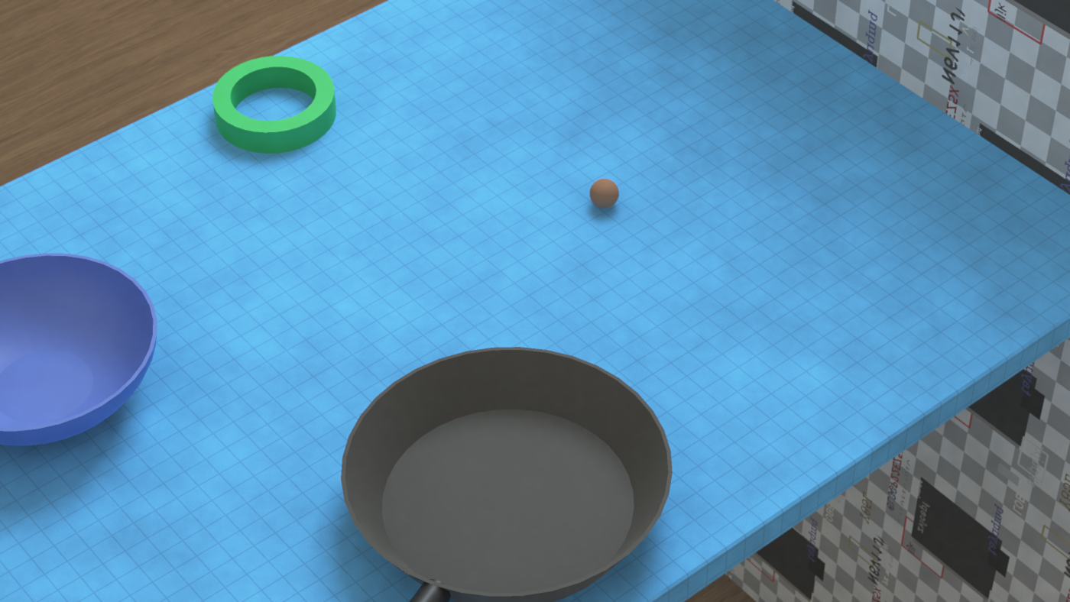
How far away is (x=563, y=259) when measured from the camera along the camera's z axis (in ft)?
5.839

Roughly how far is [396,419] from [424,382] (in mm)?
36

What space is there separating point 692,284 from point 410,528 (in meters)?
0.338

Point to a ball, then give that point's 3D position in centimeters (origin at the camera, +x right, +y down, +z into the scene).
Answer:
(604, 193), at (5.8, -9.0, 180.6)

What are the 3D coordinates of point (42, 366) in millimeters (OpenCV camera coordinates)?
(-388, 51, 1695)

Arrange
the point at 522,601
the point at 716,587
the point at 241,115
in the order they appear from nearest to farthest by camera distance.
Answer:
the point at 522,601 < the point at 241,115 < the point at 716,587

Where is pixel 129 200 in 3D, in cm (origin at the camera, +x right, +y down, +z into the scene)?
(-34.7, -8.6, 184.1)

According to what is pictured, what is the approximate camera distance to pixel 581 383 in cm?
163.5

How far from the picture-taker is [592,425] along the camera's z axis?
163.4 centimetres

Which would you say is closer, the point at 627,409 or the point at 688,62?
the point at 627,409

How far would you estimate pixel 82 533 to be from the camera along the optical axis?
1577 mm

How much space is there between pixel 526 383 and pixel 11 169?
176.3 centimetres

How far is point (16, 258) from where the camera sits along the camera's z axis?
170.7 cm

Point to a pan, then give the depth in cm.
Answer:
(506, 474), 160.6 cm

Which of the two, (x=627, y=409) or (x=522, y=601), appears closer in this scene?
(x=522, y=601)

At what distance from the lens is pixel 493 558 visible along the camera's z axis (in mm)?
1550

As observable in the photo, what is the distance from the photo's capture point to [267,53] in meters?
3.404

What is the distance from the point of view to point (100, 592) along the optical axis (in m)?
1.538

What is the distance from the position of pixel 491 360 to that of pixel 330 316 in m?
0.164
